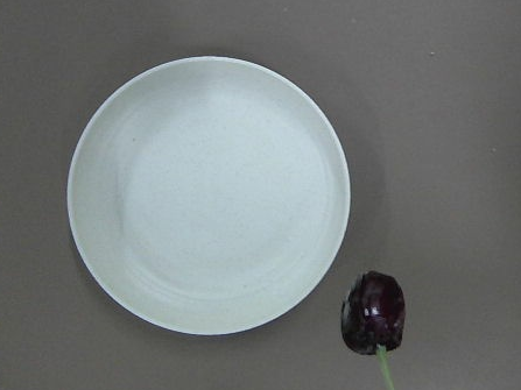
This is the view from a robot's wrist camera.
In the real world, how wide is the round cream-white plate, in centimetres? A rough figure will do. 20
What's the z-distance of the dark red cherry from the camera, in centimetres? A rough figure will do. 18
